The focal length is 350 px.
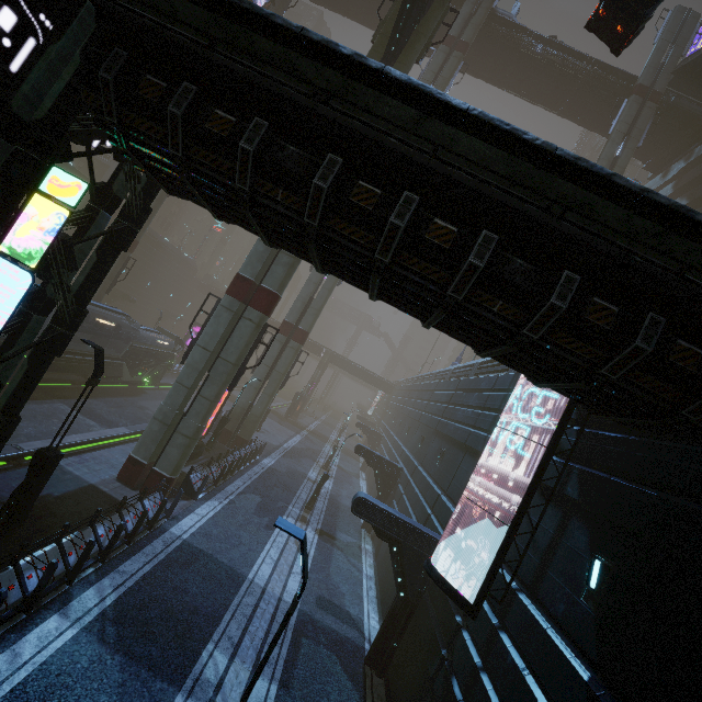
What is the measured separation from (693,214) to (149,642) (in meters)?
13.9

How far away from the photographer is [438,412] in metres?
23.1

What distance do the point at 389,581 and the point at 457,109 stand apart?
60.3 ft

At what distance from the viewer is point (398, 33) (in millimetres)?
15820

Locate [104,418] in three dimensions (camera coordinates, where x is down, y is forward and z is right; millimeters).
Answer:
(4309, 22422, -15730)

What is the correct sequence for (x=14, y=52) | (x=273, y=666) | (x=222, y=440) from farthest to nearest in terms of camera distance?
(x=222, y=440) > (x=273, y=666) > (x=14, y=52)

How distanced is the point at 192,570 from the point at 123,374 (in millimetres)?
19496

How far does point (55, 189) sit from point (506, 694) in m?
12.6

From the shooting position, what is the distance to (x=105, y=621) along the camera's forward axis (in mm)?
8898

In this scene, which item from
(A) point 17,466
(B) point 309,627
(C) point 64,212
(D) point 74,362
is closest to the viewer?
(C) point 64,212

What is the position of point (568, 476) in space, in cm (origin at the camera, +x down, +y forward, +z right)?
(298, 832, 516)

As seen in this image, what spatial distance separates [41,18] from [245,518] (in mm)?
18040

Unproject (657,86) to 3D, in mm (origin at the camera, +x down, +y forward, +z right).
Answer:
(-21049, 27891, 24361)

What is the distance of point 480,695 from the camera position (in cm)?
746

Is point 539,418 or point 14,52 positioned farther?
point 539,418

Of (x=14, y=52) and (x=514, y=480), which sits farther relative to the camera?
(x=514, y=480)

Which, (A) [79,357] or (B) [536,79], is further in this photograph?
(B) [536,79]

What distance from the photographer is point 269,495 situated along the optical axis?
2142cm

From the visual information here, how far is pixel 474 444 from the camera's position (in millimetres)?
14672

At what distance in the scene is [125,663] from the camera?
26.9 ft

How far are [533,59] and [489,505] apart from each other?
126ft

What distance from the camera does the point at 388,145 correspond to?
5.34 m

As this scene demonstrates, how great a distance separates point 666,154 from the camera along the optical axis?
106ft
